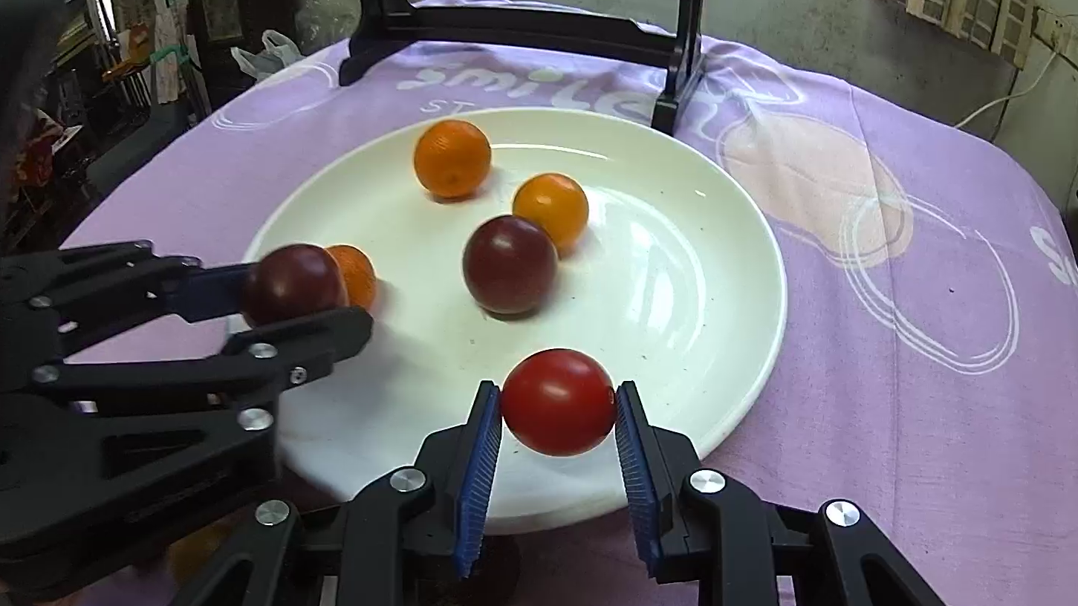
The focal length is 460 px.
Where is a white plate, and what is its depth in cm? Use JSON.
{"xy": [675, 279], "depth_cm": 21.2}
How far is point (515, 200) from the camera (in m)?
0.217
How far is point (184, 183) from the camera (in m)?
0.292
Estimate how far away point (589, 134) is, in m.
0.274
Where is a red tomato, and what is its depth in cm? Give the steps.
Pixel: (559, 401)
Opposite edges: (549, 350), (566, 456)
Size in pixels = sqrt((566 - 549)**2 + (456 - 350)**2) = 107 px
True size ~ 2.8 cm
Distance = focal length * true size / size in pixels = 460 * 2.8 / 107 = 12.0 cm
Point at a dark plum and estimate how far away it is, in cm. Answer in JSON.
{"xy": [510, 263], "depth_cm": 18.0}
